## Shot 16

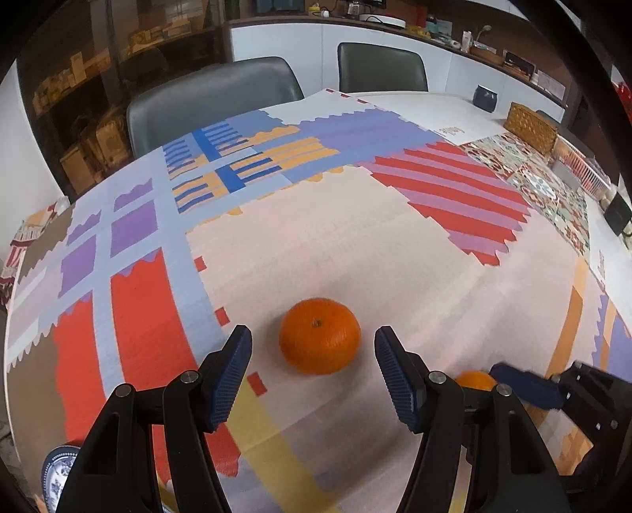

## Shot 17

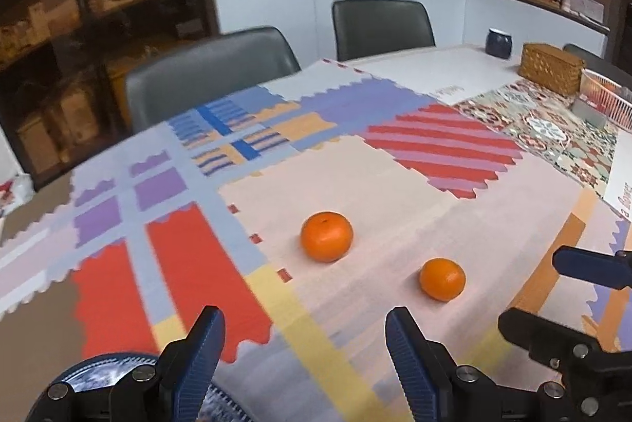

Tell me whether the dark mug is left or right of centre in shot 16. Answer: Right.
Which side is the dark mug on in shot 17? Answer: Right.
